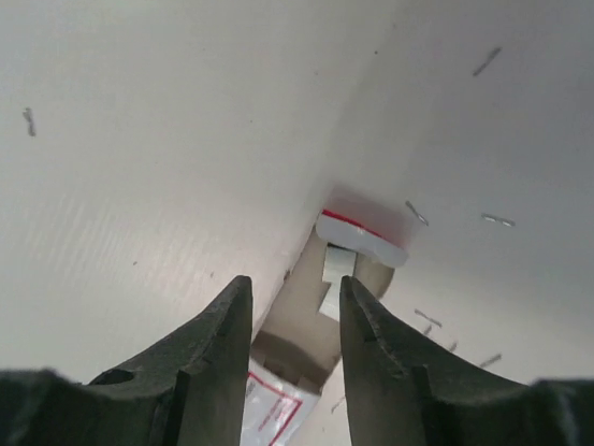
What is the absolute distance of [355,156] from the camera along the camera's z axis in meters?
0.181

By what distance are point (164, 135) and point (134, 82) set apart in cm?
2.5

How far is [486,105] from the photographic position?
0.550 feet

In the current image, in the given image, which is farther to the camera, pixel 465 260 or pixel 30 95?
pixel 30 95

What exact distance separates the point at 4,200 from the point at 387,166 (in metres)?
0.179

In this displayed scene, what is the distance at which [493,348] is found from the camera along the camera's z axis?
18.3cm

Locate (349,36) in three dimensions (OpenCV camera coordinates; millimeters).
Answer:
(20, -70, 174)

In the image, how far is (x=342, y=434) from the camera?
0.671ft

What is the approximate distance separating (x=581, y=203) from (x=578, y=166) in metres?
0.014

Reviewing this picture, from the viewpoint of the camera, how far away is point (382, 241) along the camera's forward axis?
0.184 metres

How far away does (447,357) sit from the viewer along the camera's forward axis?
3.27 inches

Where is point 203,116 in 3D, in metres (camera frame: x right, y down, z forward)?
(-0.039, -0.044, 0.191)

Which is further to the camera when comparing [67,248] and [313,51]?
[67,248]

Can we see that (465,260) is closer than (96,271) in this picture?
Yes

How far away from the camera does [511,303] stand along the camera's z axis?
178 millimetres

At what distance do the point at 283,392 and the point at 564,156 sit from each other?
0.468ft

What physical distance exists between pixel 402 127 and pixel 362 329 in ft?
0.328

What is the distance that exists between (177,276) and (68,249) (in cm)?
5.6

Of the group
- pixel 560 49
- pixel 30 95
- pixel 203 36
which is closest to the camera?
pixel 560 49

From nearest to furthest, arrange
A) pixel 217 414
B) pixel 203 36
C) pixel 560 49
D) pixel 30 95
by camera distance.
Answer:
pixel 217 414
pixel 560 49
pixel 203 36
pixel 30 95

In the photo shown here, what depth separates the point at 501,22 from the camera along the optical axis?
0.162 meters

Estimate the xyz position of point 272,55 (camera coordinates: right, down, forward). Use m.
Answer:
(-0.010, -0.065, 0.181)

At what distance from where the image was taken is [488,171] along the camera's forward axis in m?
0.172
